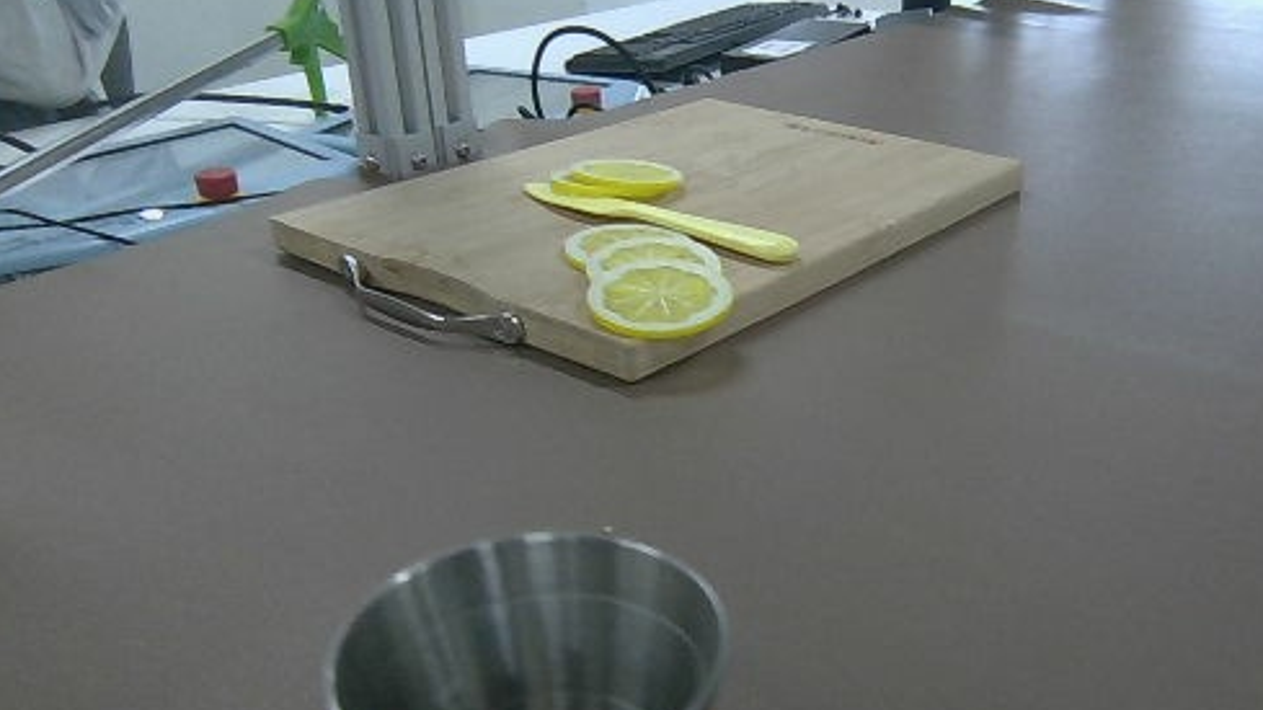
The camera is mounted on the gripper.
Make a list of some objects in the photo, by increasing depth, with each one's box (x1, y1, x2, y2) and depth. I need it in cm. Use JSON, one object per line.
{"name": "lemon slice", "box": [586, 261, 734, 341], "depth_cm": 47.9}
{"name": "lemon slice", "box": [586, 235, 723, 276], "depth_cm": 52.3}
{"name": "yellow knife", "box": [524, 181, 798, 263], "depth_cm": 53.2}
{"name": "lemon slice", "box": [563, 222, 690, 271], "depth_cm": 53.3}
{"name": "wooden cutting board", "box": [271, 98, 1020, 382], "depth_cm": 55.4}
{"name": "lemon slice", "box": [553, 157, 684, 201], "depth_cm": 60.6}
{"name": "red bottle cap", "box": [194, 168, 240, 201], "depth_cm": 86.7}

